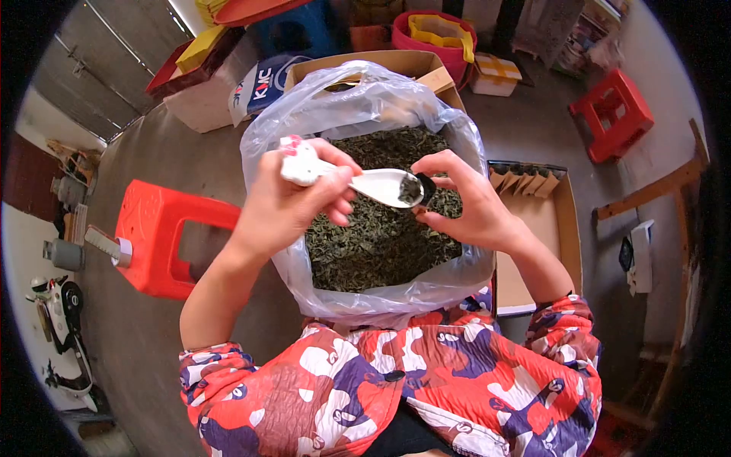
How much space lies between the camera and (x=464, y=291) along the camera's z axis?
28.0 cm

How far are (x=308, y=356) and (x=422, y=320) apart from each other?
198mm

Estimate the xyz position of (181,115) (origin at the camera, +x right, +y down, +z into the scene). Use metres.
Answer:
(-1.213, -0.717, 1.119)

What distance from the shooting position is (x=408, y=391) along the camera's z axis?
0.175 meters

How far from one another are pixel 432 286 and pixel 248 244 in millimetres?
222

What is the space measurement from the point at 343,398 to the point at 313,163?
0.203 m

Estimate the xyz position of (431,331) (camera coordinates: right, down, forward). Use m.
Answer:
(0.090, 0.139, 0.262)

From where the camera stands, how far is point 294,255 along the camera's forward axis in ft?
0.951

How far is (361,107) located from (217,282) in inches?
9.98

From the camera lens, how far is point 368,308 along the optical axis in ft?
0.916

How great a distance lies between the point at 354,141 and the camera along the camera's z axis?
346 millimetres

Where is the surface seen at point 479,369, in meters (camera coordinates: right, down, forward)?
(0.132, 0.163, 0.195)

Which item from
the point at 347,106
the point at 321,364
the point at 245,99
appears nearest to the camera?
the point at 321,364

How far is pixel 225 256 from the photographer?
18.1 cm

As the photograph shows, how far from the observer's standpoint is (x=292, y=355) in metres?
0.198

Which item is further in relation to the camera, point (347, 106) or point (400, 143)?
point (400, 143)

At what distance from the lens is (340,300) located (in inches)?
10.99

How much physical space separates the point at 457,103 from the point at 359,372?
407 mm

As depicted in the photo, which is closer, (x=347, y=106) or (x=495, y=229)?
(x=495, y=229)

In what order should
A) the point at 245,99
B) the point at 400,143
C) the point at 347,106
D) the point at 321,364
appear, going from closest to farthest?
the point at 321,364 → the point at 347,106 → the point at 400,143 → the point at 245,99

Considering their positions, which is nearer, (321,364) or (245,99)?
(321,364)

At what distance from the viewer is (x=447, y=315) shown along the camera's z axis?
32.5cm

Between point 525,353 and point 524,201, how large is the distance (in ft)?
1.867
